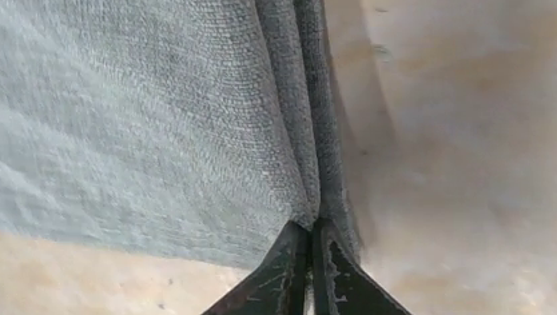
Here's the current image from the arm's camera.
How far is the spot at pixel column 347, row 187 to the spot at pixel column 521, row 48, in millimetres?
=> I'd say 59 mm.
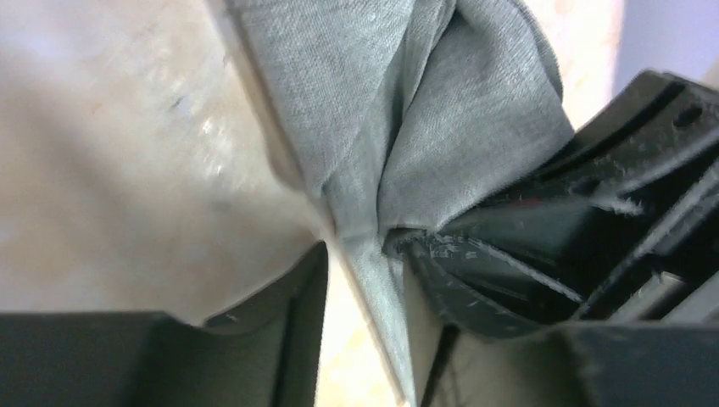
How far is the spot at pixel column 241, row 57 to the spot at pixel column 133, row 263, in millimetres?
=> I'd say 67 mm.
